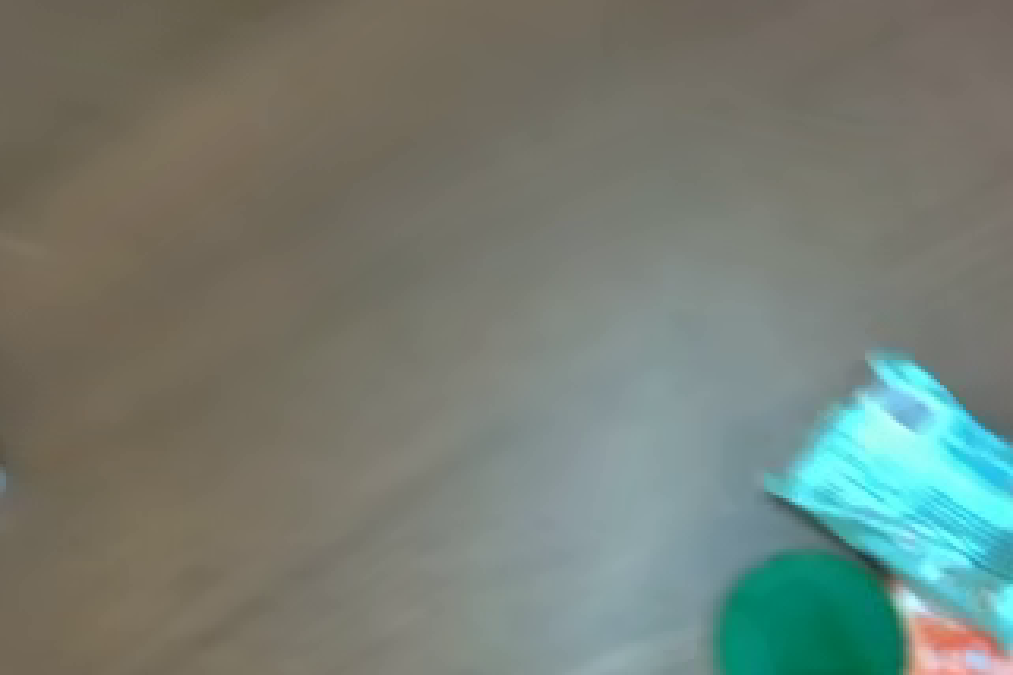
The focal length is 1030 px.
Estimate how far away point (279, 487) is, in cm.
51.5
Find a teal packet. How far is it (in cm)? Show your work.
Pixel: (948, 503)
Edges: (916, 586), (1009, 443)
Size in pixels = √((1009 − 916)² + (586 − 443)²) = 171 px
True size ≈ 6.4 cm
Distance = focal length × true size / size in pixels = 1030 × 6.4 / 171 = 38.5 cm
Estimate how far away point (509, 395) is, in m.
0.487
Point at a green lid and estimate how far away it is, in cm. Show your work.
Pixel: (809, 645)
Edges: (717, 646), (904, 646)
Size in pixels = 904 − 717 = 187 px
True size ≈ 6.2 cm
Distance = focal length × true size / size in pixels = 1030 × 6.2 / 187 = 34.1 cm
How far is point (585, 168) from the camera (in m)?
0.491
